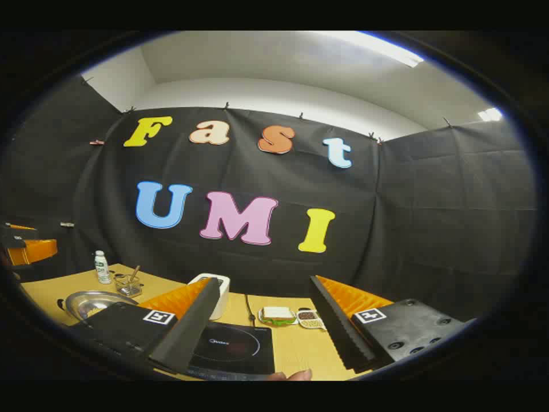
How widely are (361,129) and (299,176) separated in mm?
691

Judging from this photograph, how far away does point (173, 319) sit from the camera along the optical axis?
2.32 inches

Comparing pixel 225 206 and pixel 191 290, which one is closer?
pixel 191 290

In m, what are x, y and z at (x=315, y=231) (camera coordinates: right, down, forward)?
(0.215, 0.148, 0.884)

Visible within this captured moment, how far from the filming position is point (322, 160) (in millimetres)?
935

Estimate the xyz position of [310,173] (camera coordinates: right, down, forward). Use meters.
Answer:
(0.198, -0.201, 0.917)

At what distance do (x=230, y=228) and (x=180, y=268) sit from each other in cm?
39.6

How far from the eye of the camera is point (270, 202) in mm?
871

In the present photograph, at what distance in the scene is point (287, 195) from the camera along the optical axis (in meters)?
0.89

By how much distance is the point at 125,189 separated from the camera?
0.71 meters

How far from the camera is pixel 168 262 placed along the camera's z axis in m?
0.78

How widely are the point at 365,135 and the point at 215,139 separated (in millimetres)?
1006

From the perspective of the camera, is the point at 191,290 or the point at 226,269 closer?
the point at 191,290

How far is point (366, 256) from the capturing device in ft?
2.89

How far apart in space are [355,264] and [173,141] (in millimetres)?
1395

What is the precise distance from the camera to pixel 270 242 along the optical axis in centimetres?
84.9
